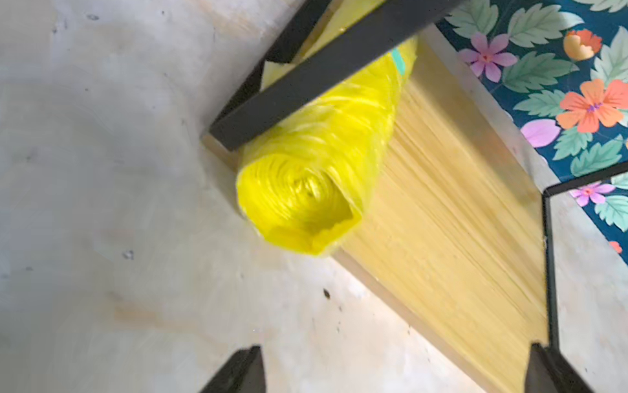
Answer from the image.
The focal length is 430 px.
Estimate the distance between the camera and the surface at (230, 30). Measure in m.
0.222 m
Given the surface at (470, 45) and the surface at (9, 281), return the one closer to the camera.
the surface at (9, 281)
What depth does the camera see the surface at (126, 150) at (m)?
0.177 m
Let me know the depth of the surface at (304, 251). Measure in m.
0.186 m
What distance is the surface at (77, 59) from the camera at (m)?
0.174 m
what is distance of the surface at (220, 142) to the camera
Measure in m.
0.183 m
